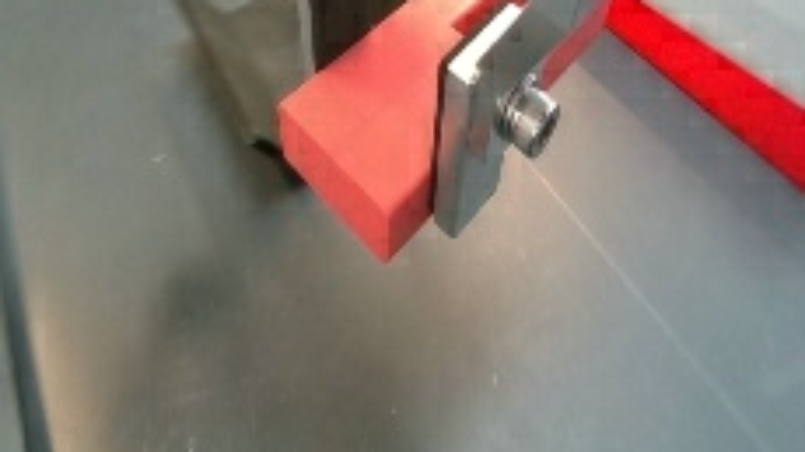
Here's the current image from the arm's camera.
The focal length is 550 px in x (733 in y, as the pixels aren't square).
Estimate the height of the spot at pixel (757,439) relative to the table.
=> 0.0 cm
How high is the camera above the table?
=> 20.8 cm
